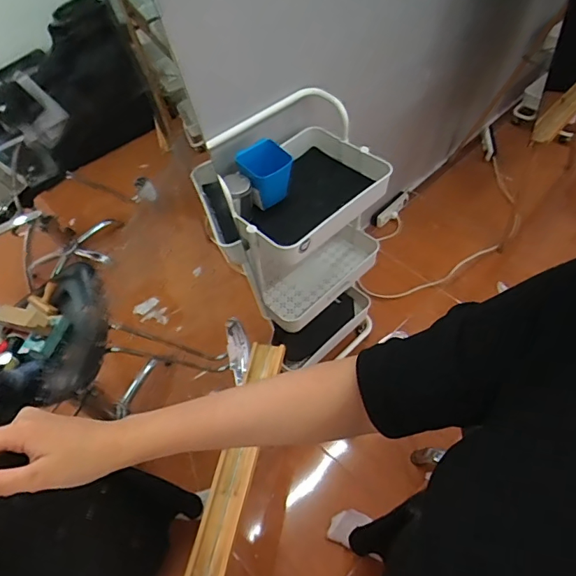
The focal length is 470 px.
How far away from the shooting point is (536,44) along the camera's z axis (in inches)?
74.14

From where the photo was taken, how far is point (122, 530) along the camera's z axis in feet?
4.530

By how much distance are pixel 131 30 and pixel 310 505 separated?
2095 millimetres

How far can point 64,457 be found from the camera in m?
0.373

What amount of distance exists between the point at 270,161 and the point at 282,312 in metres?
0.451

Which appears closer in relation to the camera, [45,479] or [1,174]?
[45,479]

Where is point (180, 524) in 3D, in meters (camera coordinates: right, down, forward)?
(-0.330, 0.728, 1.439)

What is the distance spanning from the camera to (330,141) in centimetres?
129.6

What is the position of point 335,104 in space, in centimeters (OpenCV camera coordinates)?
(12.6, -48.1, 122.6)

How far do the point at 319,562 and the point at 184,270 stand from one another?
5.052ft

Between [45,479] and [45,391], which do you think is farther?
[45,391]

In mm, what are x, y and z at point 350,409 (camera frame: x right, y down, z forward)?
(61, 118, 452)

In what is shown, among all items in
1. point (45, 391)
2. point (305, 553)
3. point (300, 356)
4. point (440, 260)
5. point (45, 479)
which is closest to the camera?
point (45, 479)

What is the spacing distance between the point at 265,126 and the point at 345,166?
0.837 feet

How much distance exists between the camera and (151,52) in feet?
7.245

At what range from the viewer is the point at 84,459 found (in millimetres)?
383

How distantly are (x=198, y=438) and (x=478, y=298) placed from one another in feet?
5.800

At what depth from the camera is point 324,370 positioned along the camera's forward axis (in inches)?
18.20

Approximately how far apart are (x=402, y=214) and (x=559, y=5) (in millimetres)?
1200

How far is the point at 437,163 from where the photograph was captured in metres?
2.529

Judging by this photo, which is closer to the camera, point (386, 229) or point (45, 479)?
point (45, 479)

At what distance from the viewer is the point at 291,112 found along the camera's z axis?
1215 mm

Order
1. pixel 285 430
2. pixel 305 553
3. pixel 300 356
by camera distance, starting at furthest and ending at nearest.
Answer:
1. pixel 300 356
2. pixel 305 553
3. pixel 285 430
